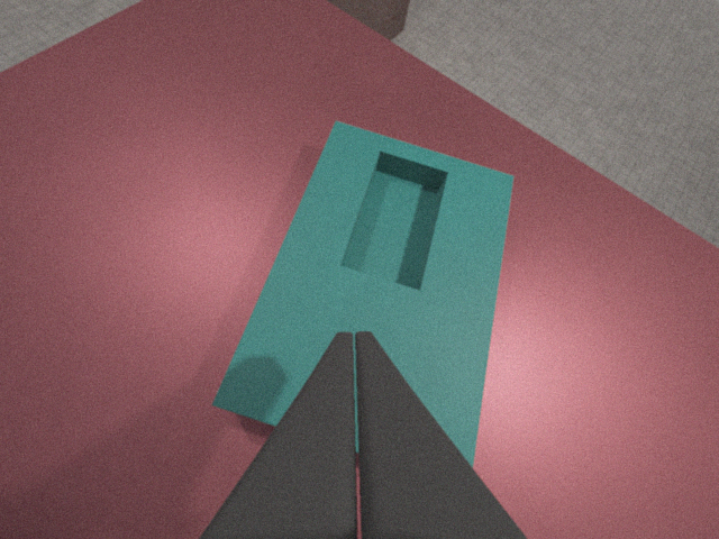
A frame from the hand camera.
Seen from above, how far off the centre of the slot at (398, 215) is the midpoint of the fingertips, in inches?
3.6

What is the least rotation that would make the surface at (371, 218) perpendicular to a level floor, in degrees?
90

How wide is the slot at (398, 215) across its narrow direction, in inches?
1.9

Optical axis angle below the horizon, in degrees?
68

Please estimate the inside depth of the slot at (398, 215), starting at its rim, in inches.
0.8

